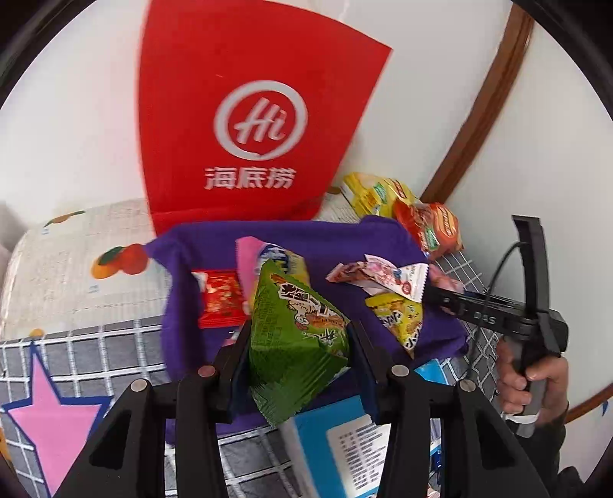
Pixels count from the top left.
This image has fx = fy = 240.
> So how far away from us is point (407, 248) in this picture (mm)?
About 338 mm.
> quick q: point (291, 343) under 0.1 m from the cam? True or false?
True.
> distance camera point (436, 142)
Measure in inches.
About 18.7 in.
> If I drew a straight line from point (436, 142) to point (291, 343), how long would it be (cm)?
About 62.8 cm.
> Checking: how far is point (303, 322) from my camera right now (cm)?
About 9.4 cm.
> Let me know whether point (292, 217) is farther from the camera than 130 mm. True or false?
True.
